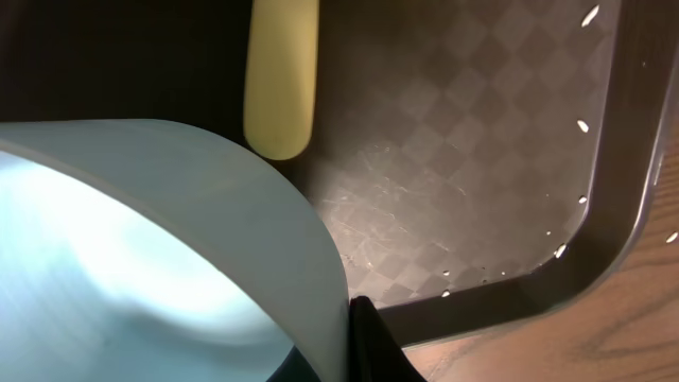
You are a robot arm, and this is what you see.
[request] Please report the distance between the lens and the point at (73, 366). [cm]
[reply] 11cm.
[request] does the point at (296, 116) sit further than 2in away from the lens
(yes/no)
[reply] Yes.
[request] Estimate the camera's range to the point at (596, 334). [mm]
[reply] 191mm.
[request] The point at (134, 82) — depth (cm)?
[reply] 11cm.
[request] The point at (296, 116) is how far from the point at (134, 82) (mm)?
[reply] 53mm.
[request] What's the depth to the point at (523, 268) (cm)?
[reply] 16cm.
